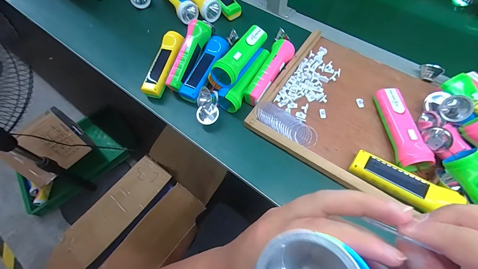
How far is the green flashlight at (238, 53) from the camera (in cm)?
48.0
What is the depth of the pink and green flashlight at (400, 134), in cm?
42.9
